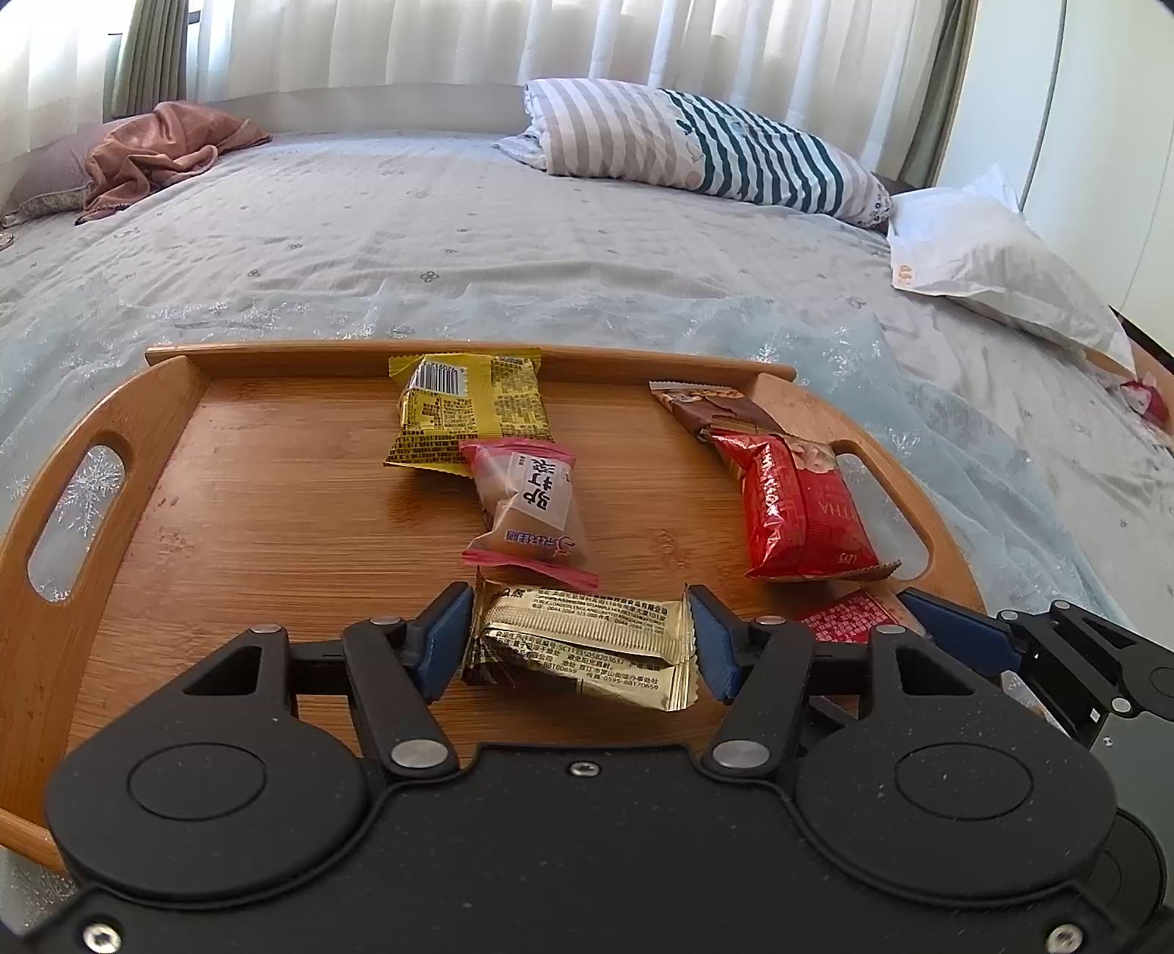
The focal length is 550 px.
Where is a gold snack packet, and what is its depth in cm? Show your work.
Pixel: (454, 398)
Edges: (400, 416), (544, 411)
Size in pixels = √((544 - 400)² + (416 - 411)²) = 144 px
Real size ≈ 6.1 cm
Distance from the camera = focal length · real size / size in pixels = 550 · 6.1 / 144 = 23.3 cm
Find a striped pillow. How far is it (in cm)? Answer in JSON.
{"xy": [588, 127], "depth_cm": 87.7}
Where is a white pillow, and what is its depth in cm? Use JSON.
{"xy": [955, 243], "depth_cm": 73.8}
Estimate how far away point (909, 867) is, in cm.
3.6
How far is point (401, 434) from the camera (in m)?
0.205
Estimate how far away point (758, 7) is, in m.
1.082
